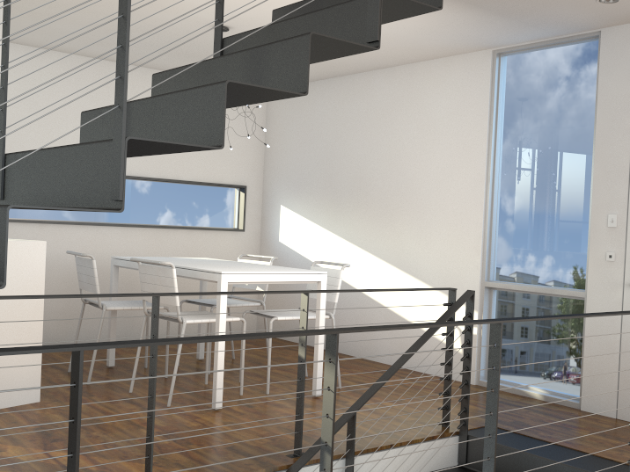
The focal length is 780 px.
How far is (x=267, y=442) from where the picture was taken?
3.53 metres

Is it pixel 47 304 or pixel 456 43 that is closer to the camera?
pixel 456 43

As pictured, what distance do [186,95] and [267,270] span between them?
7.87 ft

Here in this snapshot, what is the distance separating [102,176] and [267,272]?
243 centimetres

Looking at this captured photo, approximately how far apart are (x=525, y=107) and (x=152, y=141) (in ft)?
11.7

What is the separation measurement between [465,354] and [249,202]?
3570 millimetres

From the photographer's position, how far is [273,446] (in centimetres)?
347

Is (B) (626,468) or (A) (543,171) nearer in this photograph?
(B) (626,468)

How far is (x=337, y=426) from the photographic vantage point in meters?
3.31

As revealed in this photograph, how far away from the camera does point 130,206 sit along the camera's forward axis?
6.43 m

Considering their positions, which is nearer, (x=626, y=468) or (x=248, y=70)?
(x=248, y=70)

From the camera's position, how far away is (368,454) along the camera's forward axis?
3.48 meters

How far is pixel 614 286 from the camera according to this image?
168 inches

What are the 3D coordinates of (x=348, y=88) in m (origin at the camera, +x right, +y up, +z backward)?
(0.27, 1.17, -6.16)

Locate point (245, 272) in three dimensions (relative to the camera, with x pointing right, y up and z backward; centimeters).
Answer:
(-37, -19, -417)

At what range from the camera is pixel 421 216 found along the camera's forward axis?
549 centimetres

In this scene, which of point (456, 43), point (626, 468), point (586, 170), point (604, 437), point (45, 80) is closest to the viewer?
point (626, 468)

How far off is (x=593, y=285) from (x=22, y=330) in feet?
10.2

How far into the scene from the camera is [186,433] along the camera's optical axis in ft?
11.9

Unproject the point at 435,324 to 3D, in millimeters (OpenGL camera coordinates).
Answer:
(358, -265, -2307)

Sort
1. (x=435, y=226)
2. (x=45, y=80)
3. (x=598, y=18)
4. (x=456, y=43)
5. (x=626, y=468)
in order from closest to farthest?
(x=626, y=468), (x=598, y=18), (x=456, y=43), (x=435, y=226), (x=45, y=80)

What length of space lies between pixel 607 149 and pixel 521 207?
718 millimetres

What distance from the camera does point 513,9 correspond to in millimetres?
4123
